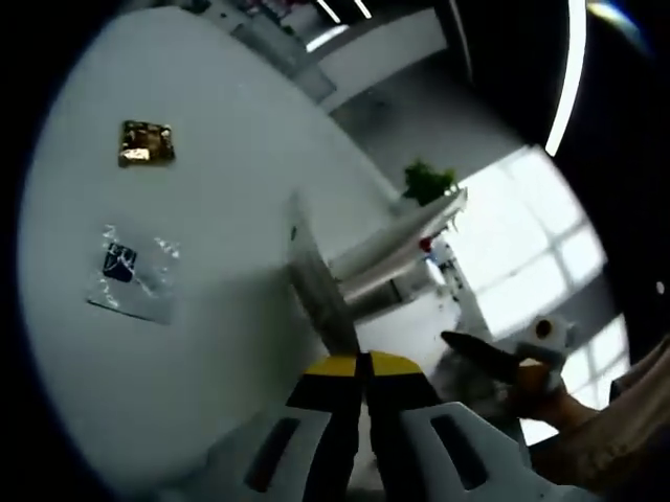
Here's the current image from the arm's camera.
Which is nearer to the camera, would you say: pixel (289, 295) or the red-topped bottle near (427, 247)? pixel (289, 295)
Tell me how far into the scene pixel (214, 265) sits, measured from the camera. ~14.7 cm
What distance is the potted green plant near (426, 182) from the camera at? ~94.1 cm
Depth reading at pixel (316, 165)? ~45.3 cm
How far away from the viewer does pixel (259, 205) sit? ~22.9 cm
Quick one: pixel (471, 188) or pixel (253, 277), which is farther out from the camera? pixel (471, 188)
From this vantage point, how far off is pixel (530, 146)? ~179.7 cm
